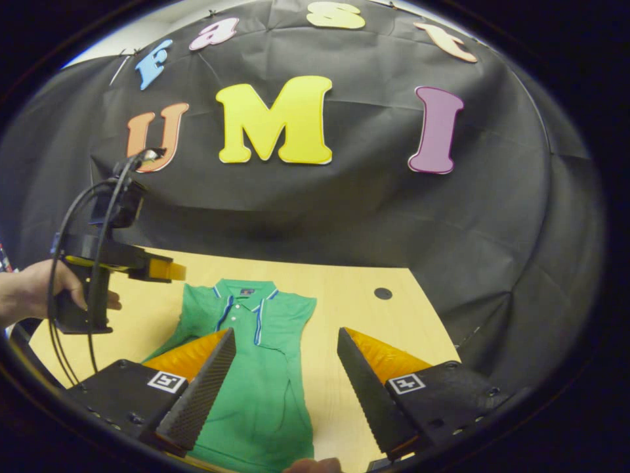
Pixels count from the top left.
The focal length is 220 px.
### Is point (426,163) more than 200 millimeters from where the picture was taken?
yes

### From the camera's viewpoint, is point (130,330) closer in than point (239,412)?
no

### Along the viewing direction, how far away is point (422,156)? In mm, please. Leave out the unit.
525

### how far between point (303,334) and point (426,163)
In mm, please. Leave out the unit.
594

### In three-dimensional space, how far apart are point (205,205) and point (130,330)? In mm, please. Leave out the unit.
477

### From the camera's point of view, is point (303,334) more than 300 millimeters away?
yes

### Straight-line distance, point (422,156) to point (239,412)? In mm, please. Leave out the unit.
773

